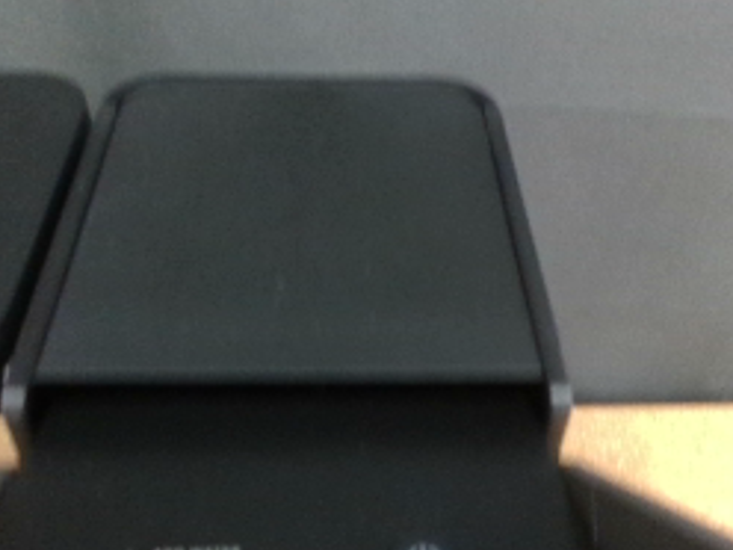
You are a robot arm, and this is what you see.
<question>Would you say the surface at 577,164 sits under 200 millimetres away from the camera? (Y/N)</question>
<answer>N</answer>
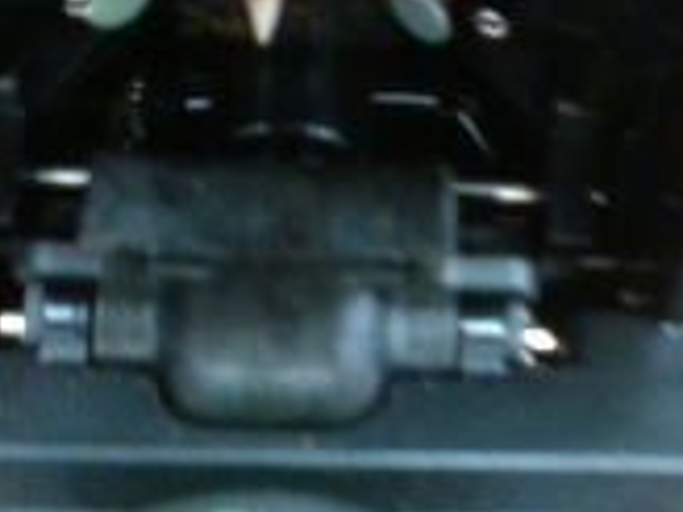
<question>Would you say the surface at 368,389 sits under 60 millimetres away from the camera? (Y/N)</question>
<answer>N</answer>
